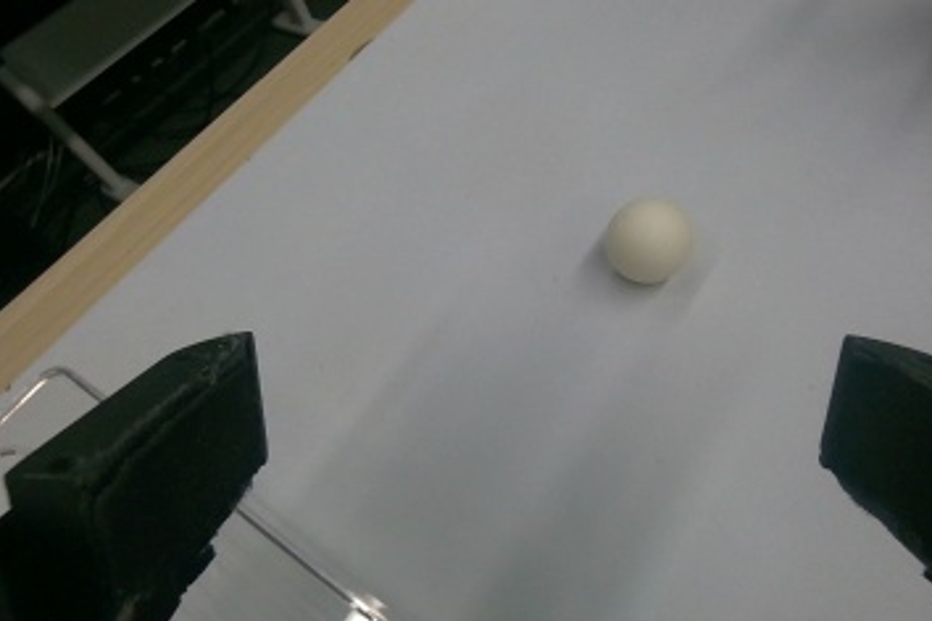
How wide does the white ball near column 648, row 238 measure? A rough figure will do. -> That'd be about 0.04 meters.
